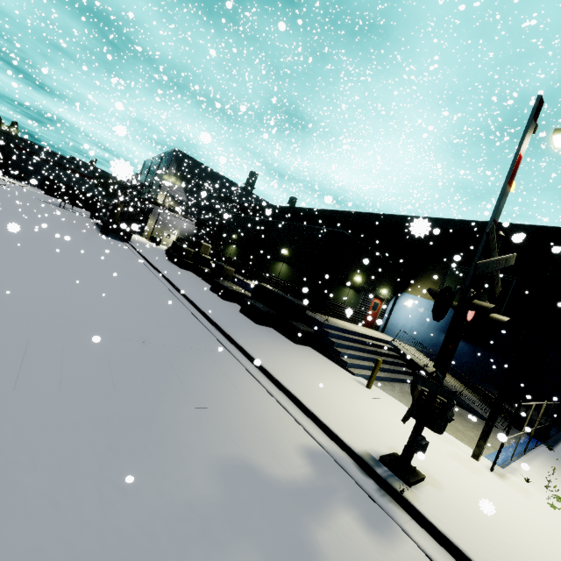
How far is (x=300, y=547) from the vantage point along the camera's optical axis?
11.6 ft

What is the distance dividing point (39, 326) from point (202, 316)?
6.44 m

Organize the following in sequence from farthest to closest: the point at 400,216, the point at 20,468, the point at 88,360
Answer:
the point at 400,216
the point at 88,360
the point at 20,468

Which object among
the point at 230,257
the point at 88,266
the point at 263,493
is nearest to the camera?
the point at 263,493

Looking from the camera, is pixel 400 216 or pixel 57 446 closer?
pixel 57 446

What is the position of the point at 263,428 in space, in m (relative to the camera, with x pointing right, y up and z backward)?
(-0.36, -3.07, -5.83)

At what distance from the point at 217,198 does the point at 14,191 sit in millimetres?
28174

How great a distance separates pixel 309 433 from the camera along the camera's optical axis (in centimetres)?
626

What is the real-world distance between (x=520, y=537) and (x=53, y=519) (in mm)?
7359

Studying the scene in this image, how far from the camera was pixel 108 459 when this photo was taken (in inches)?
146

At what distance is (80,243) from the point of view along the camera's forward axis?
19.0 metres

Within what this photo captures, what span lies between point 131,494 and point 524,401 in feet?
62.8

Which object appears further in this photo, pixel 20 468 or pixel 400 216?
pixel 400 216

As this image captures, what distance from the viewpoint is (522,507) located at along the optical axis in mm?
6211

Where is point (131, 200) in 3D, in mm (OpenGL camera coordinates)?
(-33484, 17969, -62844)

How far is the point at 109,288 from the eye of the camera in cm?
1130

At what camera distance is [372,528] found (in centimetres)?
431

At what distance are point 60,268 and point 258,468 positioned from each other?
37.9 feet

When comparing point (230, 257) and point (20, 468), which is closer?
point (20, 468)

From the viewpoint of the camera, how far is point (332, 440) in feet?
20.5

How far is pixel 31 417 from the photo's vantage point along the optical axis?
3.90 m

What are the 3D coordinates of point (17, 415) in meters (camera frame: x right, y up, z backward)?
(-3.59, -1.85, -3.83)

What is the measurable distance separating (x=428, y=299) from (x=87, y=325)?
2005 cm
